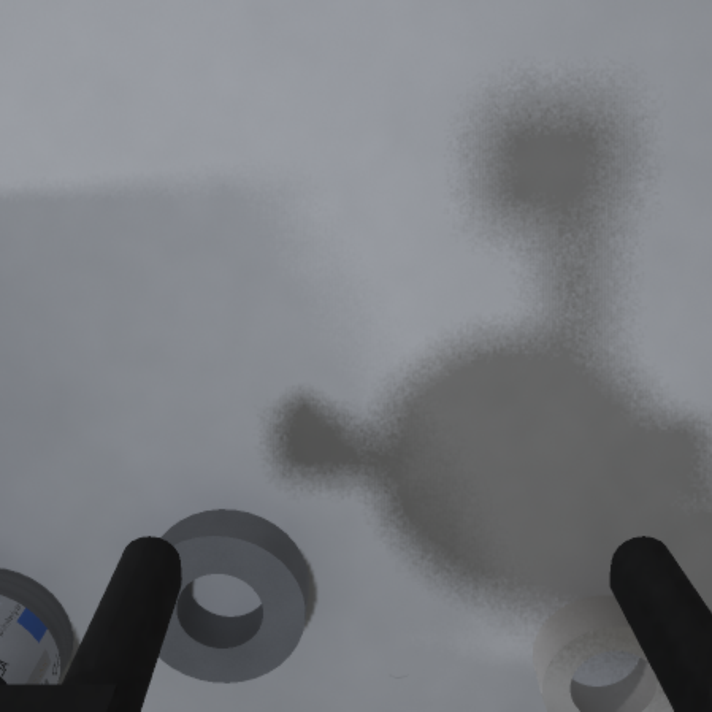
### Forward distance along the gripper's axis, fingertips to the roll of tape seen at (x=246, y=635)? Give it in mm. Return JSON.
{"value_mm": 119}

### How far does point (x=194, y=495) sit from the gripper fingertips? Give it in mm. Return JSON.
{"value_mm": 160}

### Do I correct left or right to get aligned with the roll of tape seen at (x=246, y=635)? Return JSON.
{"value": "left"}

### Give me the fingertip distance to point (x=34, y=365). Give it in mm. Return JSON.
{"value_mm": 183}

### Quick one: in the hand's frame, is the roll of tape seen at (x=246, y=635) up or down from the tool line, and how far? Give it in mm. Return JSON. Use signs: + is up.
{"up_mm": -107}

